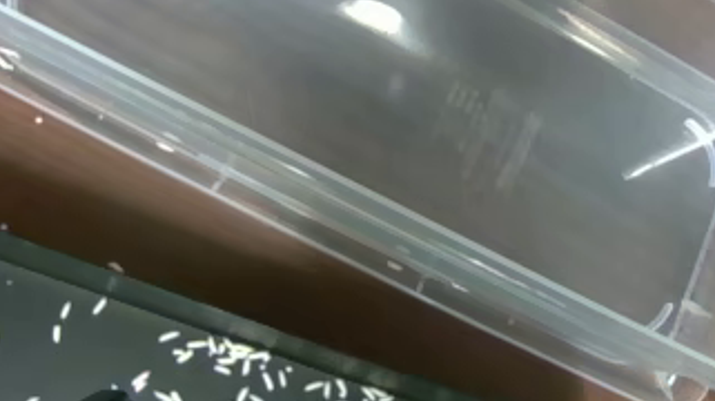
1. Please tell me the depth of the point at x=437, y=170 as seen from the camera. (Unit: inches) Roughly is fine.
11 in.
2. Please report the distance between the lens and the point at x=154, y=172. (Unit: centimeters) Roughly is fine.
28 cm.
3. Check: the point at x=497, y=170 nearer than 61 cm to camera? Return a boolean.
True
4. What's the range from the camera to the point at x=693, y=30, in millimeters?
305 mm.
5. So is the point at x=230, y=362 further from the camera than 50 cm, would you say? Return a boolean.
False
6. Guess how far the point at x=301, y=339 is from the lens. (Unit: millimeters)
270 mm.
